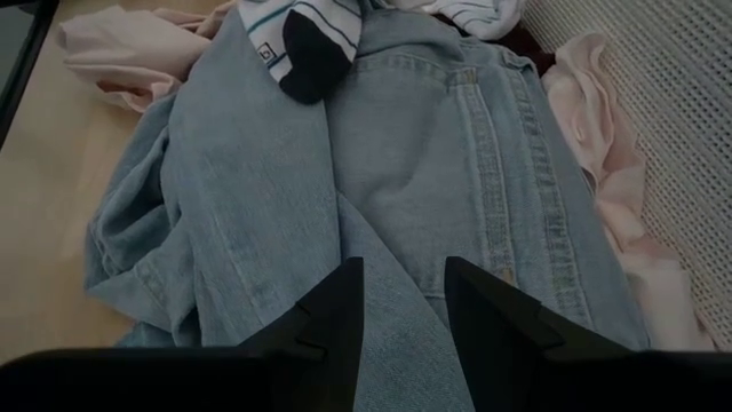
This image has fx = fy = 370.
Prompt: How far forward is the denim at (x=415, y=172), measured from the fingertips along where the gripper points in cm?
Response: Around 9.6 cm

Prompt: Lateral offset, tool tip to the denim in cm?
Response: Right 1.5 cm

